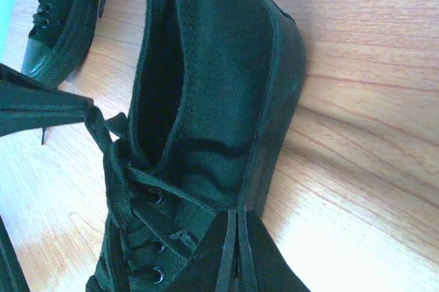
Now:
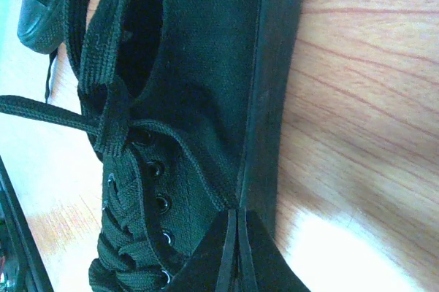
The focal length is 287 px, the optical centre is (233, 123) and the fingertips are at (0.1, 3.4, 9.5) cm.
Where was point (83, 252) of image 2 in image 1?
[77, 284]
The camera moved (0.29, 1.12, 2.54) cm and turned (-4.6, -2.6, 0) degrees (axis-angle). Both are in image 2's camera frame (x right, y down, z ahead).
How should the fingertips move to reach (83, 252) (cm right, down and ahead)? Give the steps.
Match in image 1: (77, 284)
Lens distortion: small
With the camera's turn undone = (77, 284) rotated by (4.6, 2.6, 0) degrees = (99, 252)
Shift in x = 99 - 83 = 16 px
Pixels from centre = 99 - 233 = -134 px
Depth = (focal length * move right - pixels from centre * move ahead) / shift = (287 * 0.29 - (-134) * 2.54) / 16 = (83.23 - (-340.36)) / 16 = 423.59 / 16 = 26.5 cm
Right of the camera ~ -14.1 cm
Down from the camera ~ 12.0 cm
From the fingertips = (right, down, depth) - fingertips = (-14.1, 12.0, 26.5) - (0.1, 3.4, 9.5) = (-14.2, 8.6, 17.0) cm
Between the fingers? no
